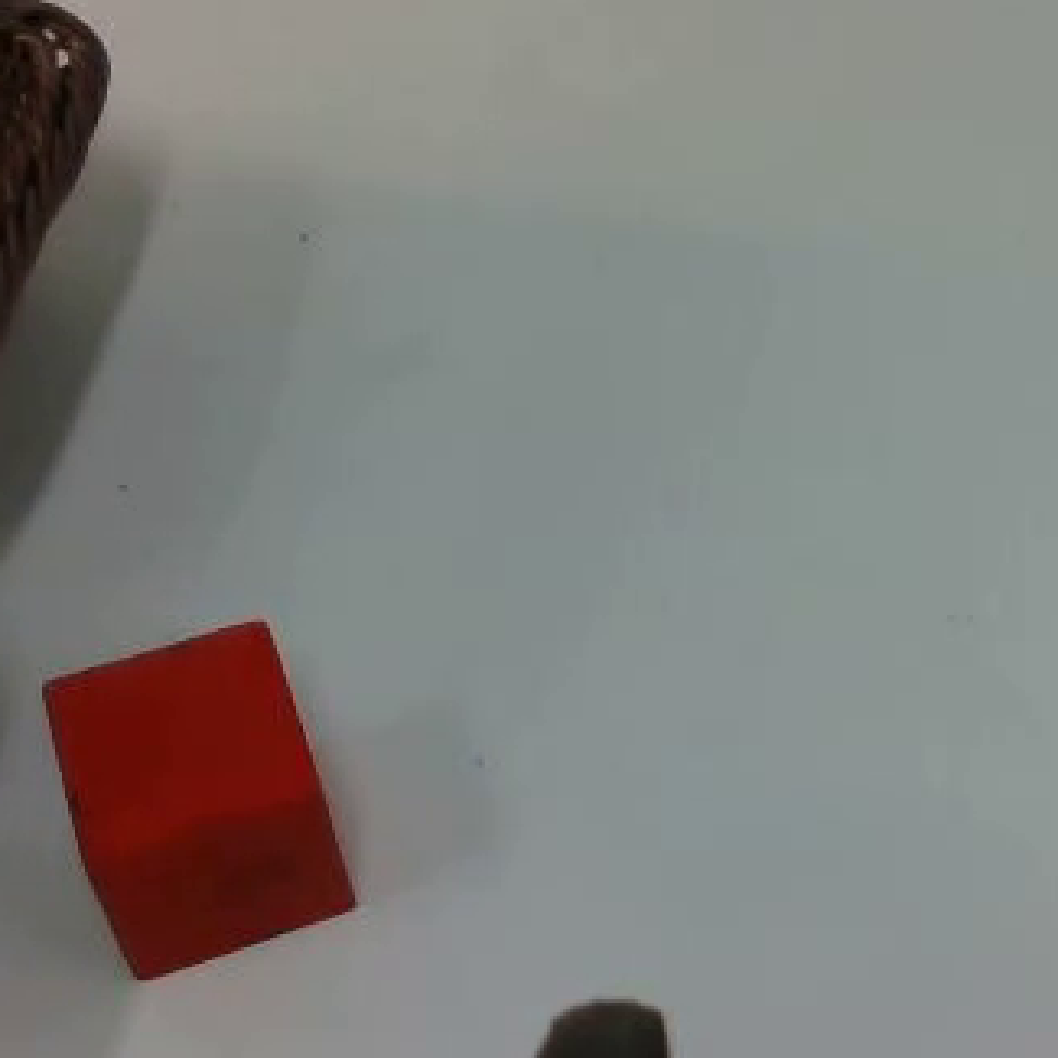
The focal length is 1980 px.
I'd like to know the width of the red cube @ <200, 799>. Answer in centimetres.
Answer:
4.7
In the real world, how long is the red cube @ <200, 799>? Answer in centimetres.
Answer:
6.7
